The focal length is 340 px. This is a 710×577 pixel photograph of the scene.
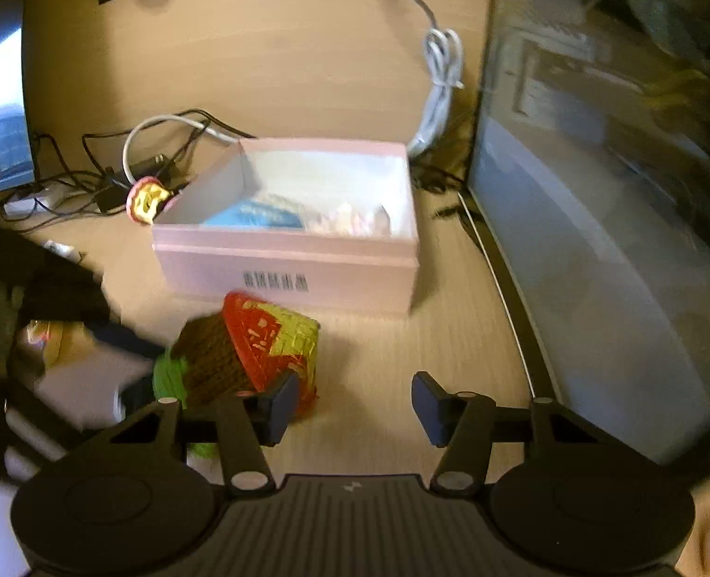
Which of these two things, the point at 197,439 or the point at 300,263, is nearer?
the point at 197,439

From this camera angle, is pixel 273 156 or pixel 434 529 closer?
pixel 434 529

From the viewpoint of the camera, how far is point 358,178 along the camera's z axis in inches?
15.16

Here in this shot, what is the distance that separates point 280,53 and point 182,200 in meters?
0.226

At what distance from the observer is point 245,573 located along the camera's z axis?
0.108ft

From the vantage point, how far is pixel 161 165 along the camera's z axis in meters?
0.394

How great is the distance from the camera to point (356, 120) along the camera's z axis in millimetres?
394

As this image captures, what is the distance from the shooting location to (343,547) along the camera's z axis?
0.040 meters

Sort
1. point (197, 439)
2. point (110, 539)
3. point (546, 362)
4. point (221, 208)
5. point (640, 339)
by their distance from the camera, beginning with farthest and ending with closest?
point (221, 208) > point (546, 362) > point (640, 339) > point (197, 439) > point (110, 539)

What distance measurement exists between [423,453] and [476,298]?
142mm

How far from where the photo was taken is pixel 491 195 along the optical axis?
0.286m

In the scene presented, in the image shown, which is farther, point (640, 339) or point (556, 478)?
point (640, 339)

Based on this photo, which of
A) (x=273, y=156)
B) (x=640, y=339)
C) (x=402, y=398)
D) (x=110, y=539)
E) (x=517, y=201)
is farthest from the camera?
(x=273, y=156)

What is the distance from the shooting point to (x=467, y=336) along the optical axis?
0.244 metres

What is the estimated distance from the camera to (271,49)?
33.4cm

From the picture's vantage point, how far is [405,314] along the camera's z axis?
0.259 metres

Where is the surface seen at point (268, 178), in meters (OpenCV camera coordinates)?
(-0.102, -0.130, 0.388)

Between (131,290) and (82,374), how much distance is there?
0.305ft

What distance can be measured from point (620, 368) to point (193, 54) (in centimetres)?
50.7

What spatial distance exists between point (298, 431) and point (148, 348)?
0.320 ft

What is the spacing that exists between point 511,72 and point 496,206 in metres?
0.127

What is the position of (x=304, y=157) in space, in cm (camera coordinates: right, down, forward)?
(-5.7, -15.0, 37.4)

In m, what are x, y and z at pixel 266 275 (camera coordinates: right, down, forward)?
(-0.065, -0.010, 0.252)
